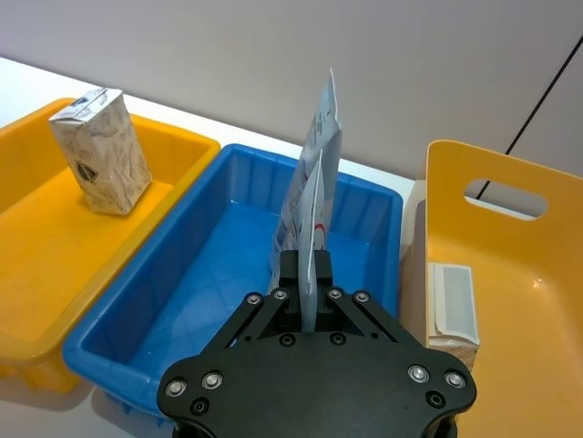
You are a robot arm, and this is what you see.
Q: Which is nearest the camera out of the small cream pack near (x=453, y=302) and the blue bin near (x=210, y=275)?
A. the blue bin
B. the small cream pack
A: B
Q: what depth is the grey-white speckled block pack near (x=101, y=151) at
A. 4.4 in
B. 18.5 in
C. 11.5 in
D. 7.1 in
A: C
